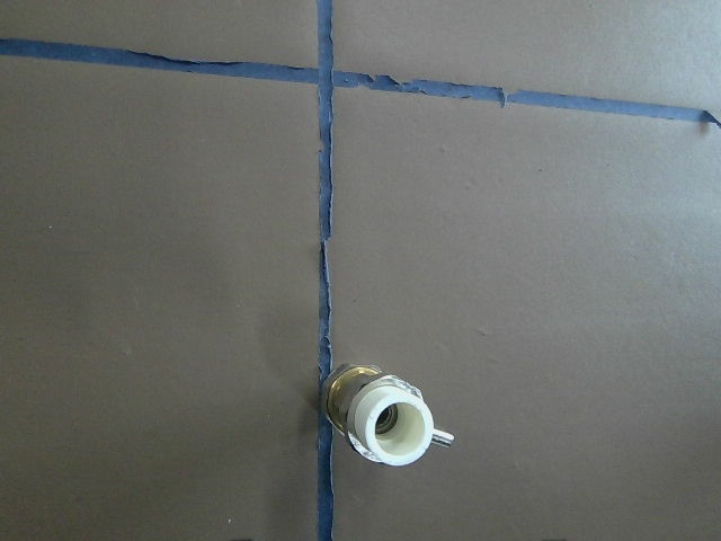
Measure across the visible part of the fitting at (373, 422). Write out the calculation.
True span: about 4.0 cm
Opposite edges: (350, 443), (415, 387)
Apparent span = sqrt((415 - 350)^2 + (443 - 387)^2) = 86 px
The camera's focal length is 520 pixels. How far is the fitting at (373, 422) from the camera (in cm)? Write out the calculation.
Distance = focal length * true span / apparent span = 520 * 4.0 / 86 = 24.2 cm
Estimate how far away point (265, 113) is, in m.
0.324
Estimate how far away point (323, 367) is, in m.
0.326
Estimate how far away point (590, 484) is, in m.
0.370
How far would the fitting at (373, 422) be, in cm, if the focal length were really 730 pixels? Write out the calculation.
Distance = focal length * true span / apparent span = 730 * 4.0 / 86 = 34.0 cm
